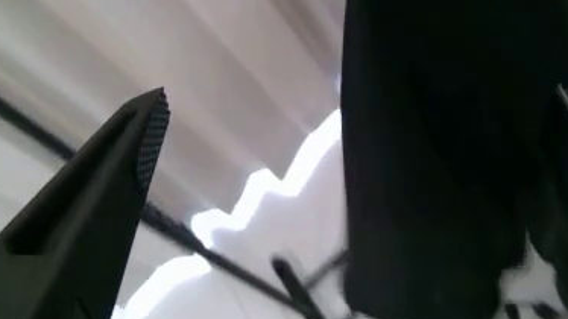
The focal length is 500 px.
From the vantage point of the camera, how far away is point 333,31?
4.247 ft

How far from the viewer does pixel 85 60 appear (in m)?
1.061

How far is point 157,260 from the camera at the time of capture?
1.438 metres

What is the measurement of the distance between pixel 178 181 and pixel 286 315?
0.445 meters

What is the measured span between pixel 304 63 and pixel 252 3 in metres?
0.231

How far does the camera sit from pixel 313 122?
1.434 m

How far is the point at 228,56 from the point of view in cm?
120.8

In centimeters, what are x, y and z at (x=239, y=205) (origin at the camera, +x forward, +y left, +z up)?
(144.3, 12.6, -12.9)

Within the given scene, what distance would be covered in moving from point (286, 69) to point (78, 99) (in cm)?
50.4

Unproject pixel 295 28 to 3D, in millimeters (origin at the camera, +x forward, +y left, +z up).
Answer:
(1243, -29, 335)

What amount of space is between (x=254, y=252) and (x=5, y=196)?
60.3 centimetres

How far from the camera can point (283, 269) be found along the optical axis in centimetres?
129.2

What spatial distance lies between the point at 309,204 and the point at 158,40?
0.576 meters

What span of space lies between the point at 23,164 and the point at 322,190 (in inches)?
28.18

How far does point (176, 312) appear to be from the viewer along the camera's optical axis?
136.6 centimetres

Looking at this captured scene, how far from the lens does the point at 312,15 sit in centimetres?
124.6

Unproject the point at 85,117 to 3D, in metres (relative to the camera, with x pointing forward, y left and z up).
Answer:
(1.144, 0.445, 0.096)

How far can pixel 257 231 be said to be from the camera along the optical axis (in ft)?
4.552
